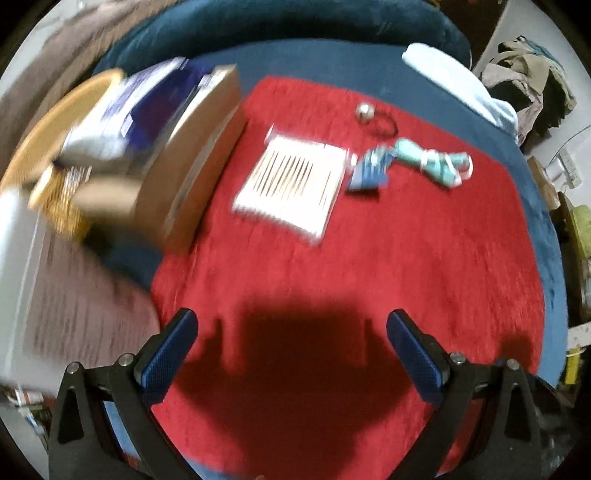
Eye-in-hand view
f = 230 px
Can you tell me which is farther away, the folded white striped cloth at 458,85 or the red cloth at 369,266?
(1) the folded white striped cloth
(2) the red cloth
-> (1)
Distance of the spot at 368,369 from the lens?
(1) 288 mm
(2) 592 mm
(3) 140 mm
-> (3)
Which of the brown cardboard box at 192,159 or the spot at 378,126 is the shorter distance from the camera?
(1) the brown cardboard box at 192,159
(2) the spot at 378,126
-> (1)
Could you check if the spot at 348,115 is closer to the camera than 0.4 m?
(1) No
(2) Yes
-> (2)
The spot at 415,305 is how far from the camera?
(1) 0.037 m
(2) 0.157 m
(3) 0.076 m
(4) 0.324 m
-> (2)
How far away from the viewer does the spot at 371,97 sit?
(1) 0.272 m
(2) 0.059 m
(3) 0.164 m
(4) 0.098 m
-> (1)
